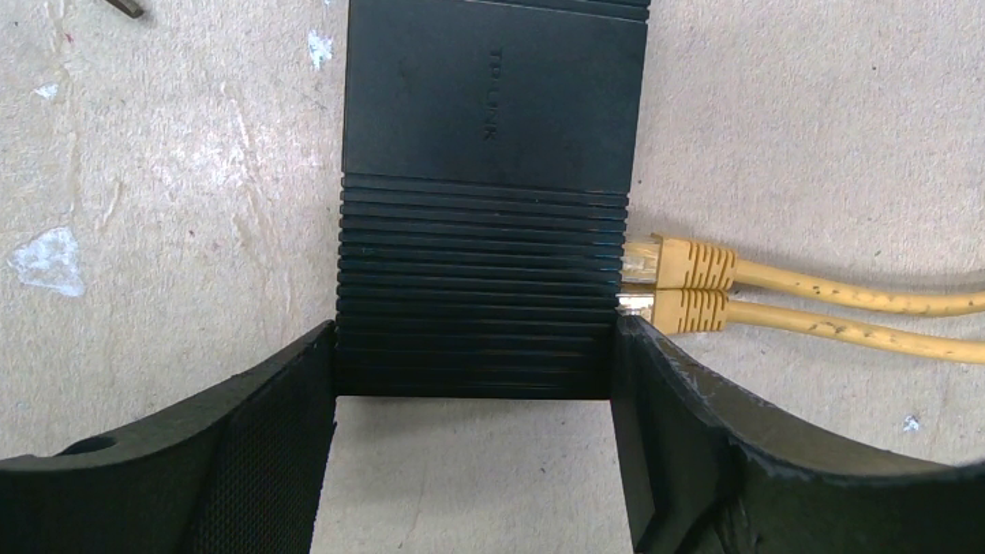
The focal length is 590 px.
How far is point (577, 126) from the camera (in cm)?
13.0
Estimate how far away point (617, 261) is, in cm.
13.7
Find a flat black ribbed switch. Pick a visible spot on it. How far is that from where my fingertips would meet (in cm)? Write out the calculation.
Where the fingertips would meet: pixel (486, 327), depth ~ 14.8 cm
Flat black ribbed switch: pixel (493, 104), depth ~ 12.6 cm
Ahead = object depth - fingertip depth = 12.6 - 14.8 = -2.2 cm
Right of the fingertips ~ 0.3 cm
Down from the fingertips ~ -5.2 cm
Straight-line distance = sqrt(ahead**2 + right**2 + down**2) = sqrt((-2.2)**2 + 0.3**2 + (-5.2)**2) = 5.7 cm
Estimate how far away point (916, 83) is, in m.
0.169
